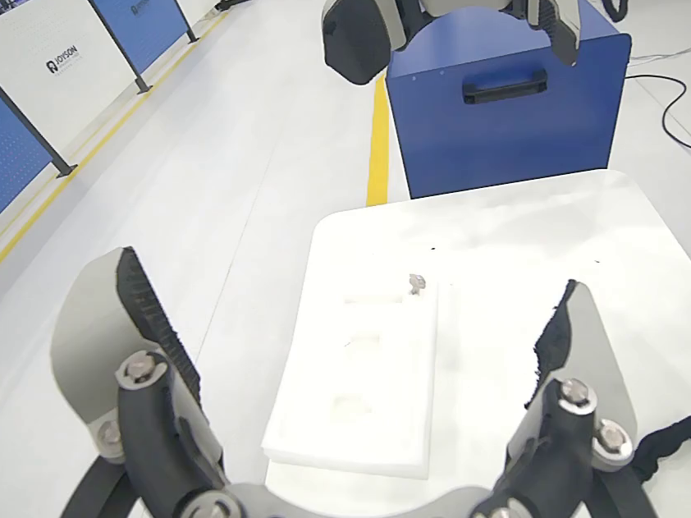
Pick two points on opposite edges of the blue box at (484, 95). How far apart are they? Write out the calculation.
Physical span ≈ 40.4 cm
Edges: (392, 110), (624, 74)
Span in the image = √((624 − 392)² + (110 − 74)²) = 235 px
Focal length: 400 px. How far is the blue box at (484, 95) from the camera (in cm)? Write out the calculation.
Depth = focal length × physical span / span in the image = 400 × 40.4 / 235 = 68.8 cm
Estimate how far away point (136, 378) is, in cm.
8.2
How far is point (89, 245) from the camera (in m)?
2.210
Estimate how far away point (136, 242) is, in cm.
209.9
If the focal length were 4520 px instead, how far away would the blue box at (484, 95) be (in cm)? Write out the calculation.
Depth = focal length × physical span / span in the image = 4520 × 40.4 / 235 = 777.1 cm
